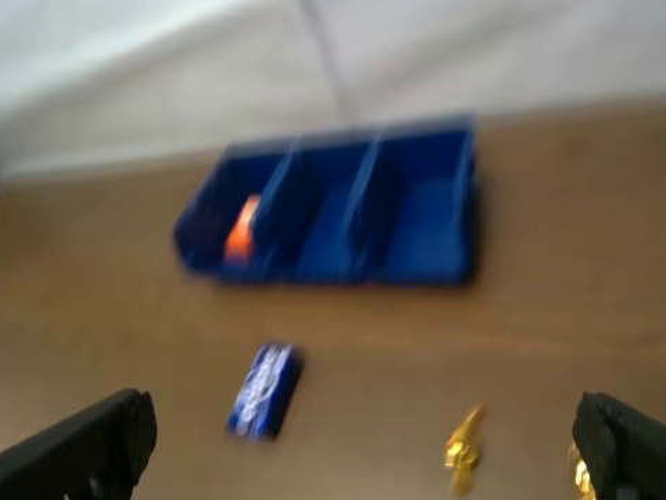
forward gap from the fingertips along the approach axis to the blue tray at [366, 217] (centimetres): 30
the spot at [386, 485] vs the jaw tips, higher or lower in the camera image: lower
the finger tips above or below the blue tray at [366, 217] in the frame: below
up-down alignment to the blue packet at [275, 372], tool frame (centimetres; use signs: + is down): 19
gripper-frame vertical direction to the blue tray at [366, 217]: down
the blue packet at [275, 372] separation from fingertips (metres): 0.29
